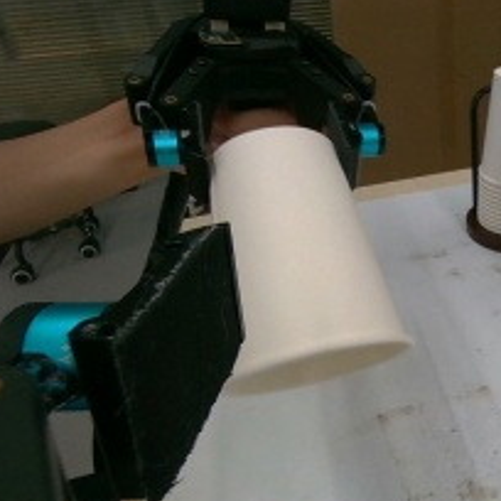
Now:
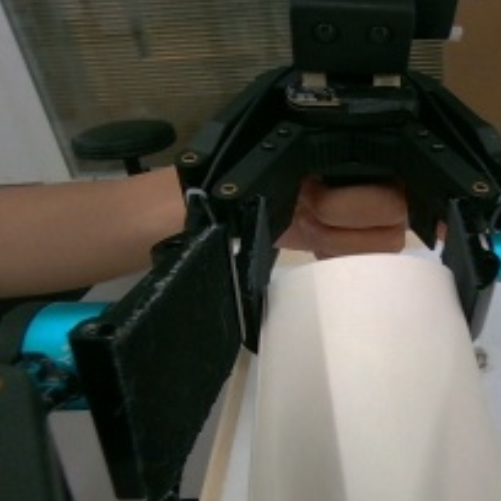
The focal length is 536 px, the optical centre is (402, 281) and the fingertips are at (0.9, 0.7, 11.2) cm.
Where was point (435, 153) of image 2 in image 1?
[315, 76]
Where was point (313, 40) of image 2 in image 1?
out of view
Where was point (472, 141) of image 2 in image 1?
[340, 68]
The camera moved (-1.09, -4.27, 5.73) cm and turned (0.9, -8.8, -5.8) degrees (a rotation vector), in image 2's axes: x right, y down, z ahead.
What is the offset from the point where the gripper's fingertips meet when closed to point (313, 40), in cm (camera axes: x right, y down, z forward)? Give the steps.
Match in image 1: out of view, so can't triangulate
Depth by eye ~ 19.2 cm
Right of the camera = (x - centre x) * depth / focal length = (313 - 402) * 19.2 / 536 = -3.2 cm
Down from the camera = (y - centre y) * depth / focal length = (40 - 281) * 19.2 / 536 = -8.6 cm
Offset = (right, down, depth) - fingertips = (-3.2, -8.6, 19.2) - (0.9, 0.7, 11.2) = (-4.1, -9.3, 8.0) cm
Would the fingertips close on that exact spot? no
